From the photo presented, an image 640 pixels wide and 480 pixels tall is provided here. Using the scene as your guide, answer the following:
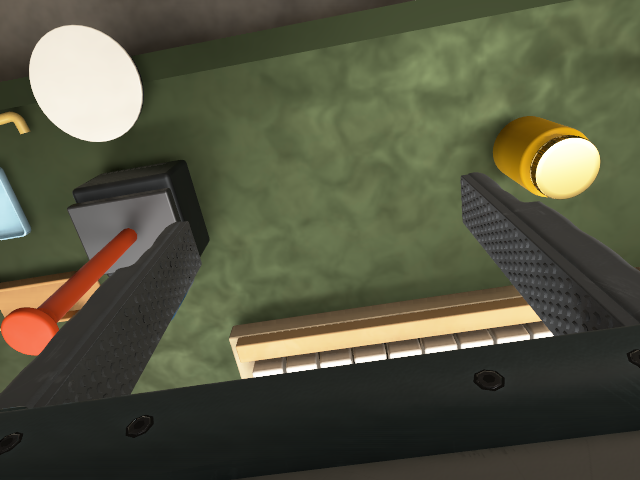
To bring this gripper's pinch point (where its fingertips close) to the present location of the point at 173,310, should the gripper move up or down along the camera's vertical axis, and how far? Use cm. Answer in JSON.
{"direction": "down", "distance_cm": 3.7}

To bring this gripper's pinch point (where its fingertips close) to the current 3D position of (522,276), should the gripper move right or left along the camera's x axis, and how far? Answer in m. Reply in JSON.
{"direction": "right", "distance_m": 0.064}

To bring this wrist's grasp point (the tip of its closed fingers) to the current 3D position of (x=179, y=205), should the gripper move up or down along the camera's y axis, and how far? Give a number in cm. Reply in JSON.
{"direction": "up", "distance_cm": 4.6}

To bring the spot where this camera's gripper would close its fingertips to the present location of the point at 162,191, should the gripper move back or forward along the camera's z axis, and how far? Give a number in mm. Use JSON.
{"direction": "forward", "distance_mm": 436}

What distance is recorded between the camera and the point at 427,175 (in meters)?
0.759

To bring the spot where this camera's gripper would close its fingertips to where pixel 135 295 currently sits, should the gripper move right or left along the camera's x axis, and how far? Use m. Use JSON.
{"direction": "left", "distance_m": 0.065}

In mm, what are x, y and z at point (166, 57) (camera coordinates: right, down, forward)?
(-237, -282, 669)

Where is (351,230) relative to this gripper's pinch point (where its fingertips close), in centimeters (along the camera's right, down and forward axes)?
(5.6, -0.9, 59.4)

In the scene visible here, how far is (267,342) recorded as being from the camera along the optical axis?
2.674 ft

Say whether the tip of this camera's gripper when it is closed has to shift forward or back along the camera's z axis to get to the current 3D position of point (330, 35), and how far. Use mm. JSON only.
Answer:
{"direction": "forward", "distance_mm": 448}

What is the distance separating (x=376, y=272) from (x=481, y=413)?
0.779 m

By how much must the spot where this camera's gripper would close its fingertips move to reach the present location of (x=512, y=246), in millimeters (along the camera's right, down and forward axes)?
(63, 11, -61)

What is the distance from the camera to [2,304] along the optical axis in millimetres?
864

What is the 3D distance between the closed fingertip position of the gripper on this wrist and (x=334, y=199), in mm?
574

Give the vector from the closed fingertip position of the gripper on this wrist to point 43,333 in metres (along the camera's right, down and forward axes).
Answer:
(-0.282, 0.103, 0.230)

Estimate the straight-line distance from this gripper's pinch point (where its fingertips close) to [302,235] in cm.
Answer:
59.9

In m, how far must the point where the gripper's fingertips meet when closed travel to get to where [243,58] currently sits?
0.549

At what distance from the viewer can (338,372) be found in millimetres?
77

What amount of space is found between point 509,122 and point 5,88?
2.684 feet

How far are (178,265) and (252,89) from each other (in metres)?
0.578
